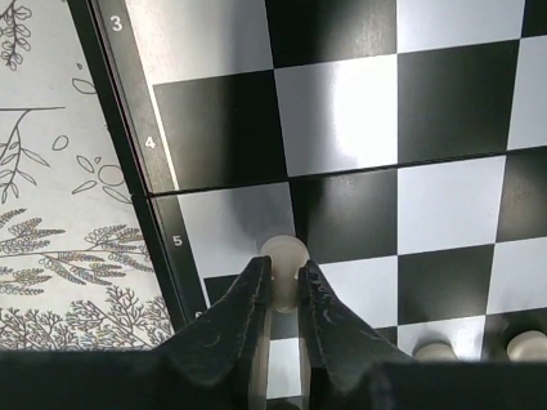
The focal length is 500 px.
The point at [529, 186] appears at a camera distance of 14.8 centimeters.
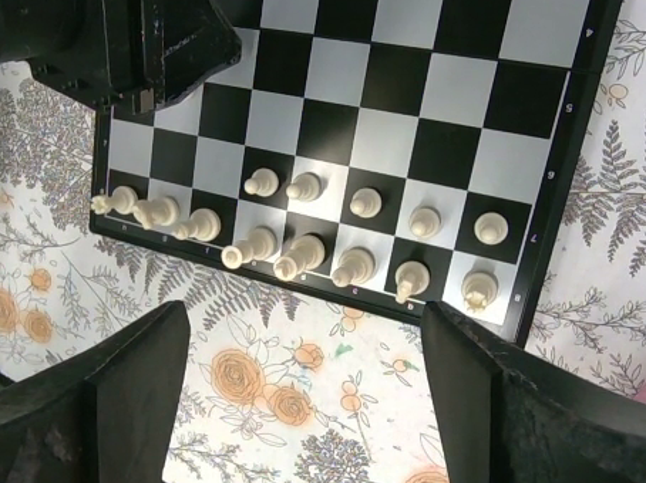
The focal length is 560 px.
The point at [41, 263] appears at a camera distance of 41.4 centimeters.
